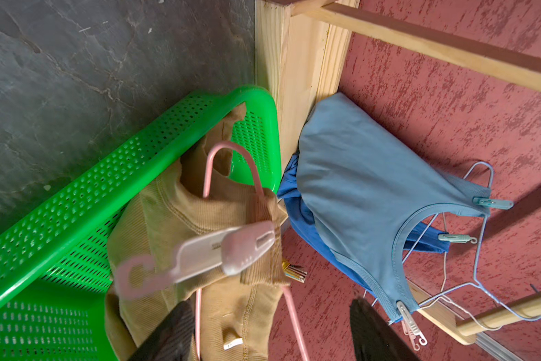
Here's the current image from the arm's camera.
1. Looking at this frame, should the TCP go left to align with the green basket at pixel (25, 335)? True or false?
True.
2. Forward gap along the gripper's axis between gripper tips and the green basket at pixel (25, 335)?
Roughly 81 millimetres ahead of the tips.
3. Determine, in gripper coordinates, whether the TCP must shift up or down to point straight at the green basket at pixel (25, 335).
Move the gripper down.
